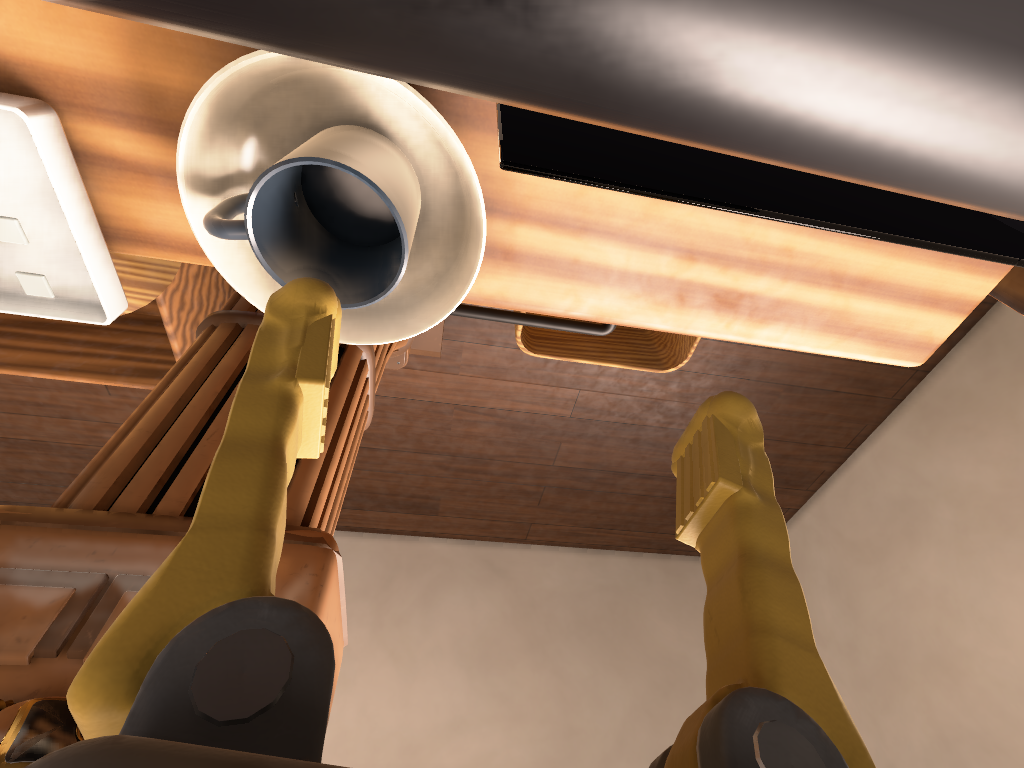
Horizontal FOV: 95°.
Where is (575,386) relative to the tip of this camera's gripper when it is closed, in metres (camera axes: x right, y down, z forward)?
(0.209, 0.010, 1.437)

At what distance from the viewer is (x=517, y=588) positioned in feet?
6.573

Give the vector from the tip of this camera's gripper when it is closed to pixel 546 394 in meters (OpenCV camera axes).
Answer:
(0.114, 0.037, 1.455)

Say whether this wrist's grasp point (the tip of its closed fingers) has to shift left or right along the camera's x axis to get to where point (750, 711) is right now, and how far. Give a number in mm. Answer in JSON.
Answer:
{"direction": "right", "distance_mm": 28}

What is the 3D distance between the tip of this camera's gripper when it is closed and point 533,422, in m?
1.546

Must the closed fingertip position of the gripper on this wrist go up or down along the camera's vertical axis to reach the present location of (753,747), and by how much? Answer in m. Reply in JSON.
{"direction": "down", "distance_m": 0.046}

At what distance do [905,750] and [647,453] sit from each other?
121.7cm

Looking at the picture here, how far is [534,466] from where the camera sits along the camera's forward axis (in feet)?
5.992

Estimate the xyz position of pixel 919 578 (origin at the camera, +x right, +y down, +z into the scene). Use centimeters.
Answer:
(133.1, 63.5, 154.3)

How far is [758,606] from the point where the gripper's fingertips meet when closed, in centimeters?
7.9

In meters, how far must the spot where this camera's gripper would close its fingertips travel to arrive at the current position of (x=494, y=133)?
0.239

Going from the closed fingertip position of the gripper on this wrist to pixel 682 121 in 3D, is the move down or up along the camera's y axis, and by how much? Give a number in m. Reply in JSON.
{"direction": "up", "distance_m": 0.034}

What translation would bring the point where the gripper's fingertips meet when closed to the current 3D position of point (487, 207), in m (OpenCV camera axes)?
(-0.020, -0.126, 0.205)

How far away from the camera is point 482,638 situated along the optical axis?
1.823m

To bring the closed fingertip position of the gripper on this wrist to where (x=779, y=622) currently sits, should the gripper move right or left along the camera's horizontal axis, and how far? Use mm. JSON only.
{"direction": "right", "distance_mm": 41}

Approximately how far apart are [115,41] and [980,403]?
2028mm

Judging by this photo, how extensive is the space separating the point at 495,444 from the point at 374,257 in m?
1.445

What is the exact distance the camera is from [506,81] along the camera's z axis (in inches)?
2.41

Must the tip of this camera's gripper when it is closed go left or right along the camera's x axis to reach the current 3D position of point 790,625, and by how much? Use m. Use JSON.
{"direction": "right", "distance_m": 0.043}

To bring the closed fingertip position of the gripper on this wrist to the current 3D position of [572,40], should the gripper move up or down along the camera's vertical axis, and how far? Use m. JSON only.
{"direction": "up", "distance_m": 0.038}
